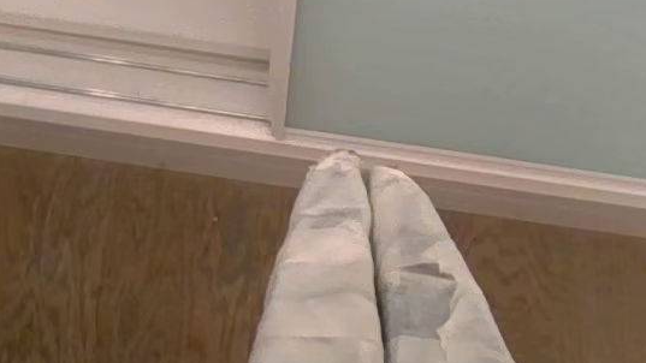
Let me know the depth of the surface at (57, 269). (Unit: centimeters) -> 71.0 centimeters
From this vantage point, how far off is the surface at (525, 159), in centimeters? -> 71.6 centimeters
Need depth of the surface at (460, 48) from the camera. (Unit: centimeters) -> 59.8 centimeters
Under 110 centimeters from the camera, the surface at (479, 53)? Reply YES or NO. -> YES
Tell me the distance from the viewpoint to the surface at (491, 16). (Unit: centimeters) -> 56.6 centimeters
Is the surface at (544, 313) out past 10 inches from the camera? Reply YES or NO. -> YES
